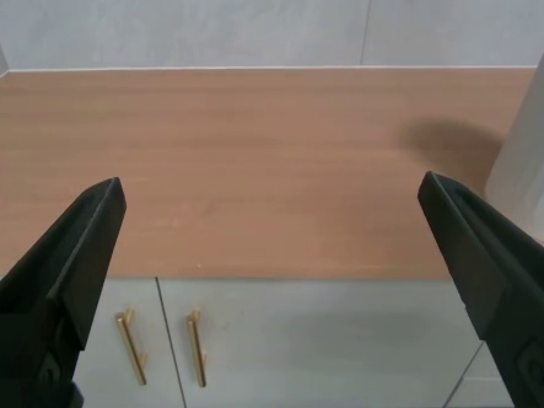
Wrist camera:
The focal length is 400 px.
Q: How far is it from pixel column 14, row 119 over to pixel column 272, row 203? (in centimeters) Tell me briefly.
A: Around 49.8 cm.
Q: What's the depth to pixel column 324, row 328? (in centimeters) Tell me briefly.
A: Maybe 48.6 cm.
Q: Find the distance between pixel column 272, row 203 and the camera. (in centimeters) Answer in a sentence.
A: I'd estimate 48.5 cm.
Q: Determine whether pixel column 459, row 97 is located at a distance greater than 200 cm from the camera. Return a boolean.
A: false
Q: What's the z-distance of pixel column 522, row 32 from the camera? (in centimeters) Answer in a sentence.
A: I'd say 87.0 cm.
